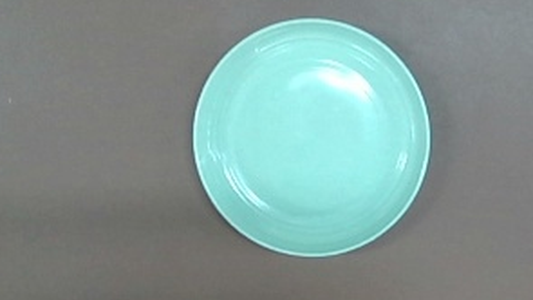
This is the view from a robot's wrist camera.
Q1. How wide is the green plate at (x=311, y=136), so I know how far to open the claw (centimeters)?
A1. About 19.9 centimeters.

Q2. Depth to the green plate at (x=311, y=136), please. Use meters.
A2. About 0.606 meters.

